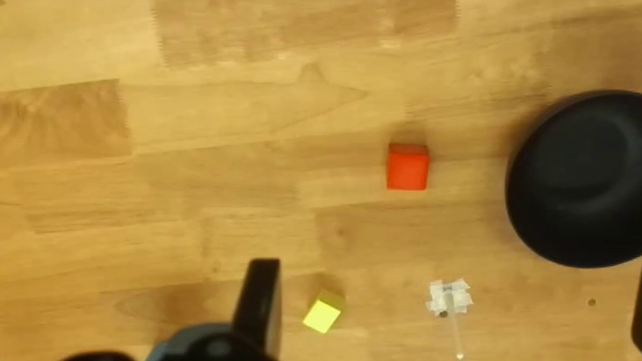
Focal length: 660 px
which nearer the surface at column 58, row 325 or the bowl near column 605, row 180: The bowl near column 605, row 180
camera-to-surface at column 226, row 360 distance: 11.0 cm
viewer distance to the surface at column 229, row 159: 66.3 cm
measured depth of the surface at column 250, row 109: 64.0 cm
